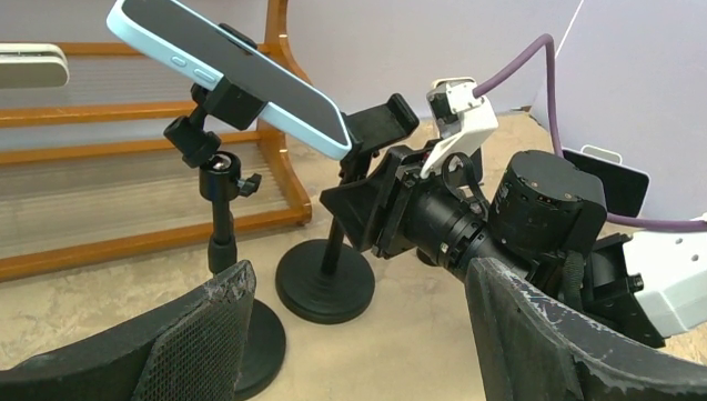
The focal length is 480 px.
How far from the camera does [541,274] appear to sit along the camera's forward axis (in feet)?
1.08

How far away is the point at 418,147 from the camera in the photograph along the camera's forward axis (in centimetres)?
80.6

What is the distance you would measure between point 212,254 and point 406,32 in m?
0.54

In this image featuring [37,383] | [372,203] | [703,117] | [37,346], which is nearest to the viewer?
[37,383]

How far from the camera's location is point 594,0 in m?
0.88

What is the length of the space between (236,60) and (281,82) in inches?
1.30

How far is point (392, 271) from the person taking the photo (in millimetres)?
585

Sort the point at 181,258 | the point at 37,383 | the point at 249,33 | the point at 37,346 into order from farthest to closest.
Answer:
1. the point at 249,33
2. the point at 181,258
3. the point at 37,346
4. the point at 37,383

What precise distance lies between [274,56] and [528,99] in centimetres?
65.4

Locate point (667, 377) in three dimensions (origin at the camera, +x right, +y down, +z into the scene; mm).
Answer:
(39, 22, 56)

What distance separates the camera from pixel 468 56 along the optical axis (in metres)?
0.87

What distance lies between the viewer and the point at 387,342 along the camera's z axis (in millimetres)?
507

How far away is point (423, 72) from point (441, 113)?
525mm

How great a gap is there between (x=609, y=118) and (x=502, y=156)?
0.804 feet

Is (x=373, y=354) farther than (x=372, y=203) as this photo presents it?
Yes

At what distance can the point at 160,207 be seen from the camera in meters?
0.59

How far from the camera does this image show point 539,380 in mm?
92

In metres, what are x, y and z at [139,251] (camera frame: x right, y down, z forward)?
(-0.226, 0.054, 0.527)

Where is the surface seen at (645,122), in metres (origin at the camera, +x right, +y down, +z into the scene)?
(0.533, -0.142, 0.820)

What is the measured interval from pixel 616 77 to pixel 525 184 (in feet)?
2.35

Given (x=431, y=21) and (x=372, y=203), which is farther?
(x=431, y=21)

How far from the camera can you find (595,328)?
8.9 cm

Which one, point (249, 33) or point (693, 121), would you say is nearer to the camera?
point (249, 33)
